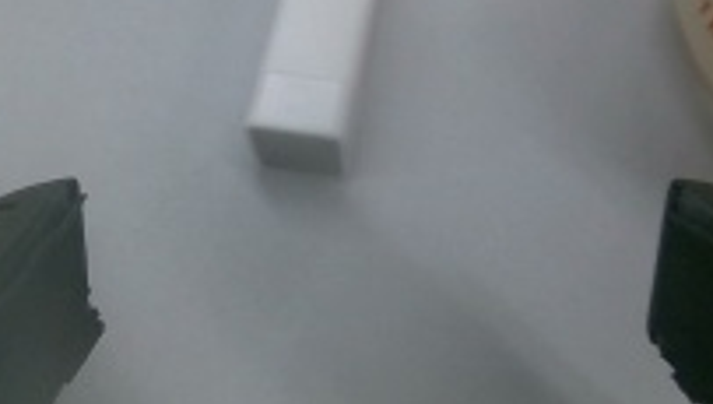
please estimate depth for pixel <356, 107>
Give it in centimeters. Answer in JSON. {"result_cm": 14.9}
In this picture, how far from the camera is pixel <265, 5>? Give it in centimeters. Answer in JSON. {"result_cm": 17.4}
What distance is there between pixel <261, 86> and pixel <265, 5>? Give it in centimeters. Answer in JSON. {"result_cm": 3.9}
